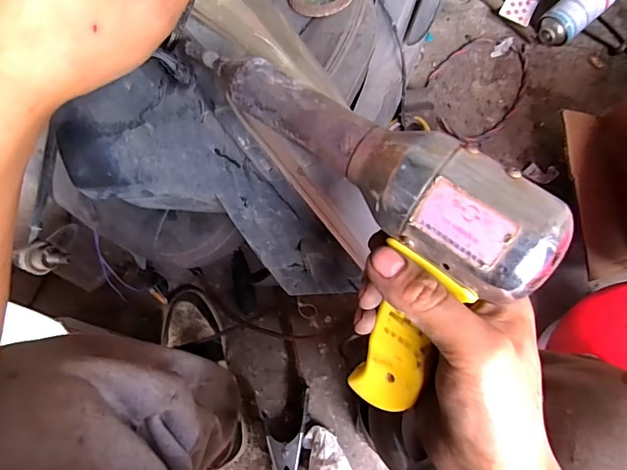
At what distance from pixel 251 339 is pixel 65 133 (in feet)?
1.57

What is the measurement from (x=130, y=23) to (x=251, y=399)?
634 millimetres

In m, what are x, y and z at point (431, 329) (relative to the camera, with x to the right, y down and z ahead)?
(0.053, 0.042, 0.188)

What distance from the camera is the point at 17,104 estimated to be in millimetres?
165

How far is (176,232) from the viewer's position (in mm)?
453

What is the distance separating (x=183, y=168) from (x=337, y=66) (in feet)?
0.78

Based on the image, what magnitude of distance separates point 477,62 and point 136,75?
26.23 inches

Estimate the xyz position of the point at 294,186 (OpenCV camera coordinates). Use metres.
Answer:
(-0.013, -0.035, 0.296)

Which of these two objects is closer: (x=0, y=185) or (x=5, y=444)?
(x=0, y=185)

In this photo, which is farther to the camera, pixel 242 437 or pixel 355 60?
pixel 242 437

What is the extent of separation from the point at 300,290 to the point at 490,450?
213 mm

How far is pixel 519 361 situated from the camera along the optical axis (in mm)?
186

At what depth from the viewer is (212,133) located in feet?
0.96

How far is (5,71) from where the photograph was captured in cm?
15.9

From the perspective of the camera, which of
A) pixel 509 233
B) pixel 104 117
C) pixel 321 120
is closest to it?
pixel 509 233

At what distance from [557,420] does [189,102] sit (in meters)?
0.31

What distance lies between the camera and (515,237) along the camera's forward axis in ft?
0.55

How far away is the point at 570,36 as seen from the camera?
706mm

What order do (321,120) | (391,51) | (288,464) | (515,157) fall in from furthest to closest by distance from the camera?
1. (515,157)
2. (288,464)
3. (391,51)
4. (321,120)

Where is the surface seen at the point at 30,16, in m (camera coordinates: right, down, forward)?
(-0.103, -0.080, 0.154)

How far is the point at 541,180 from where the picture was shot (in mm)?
719

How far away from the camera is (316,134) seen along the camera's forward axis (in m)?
0.22

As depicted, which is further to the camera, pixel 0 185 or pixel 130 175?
pixel 130 175
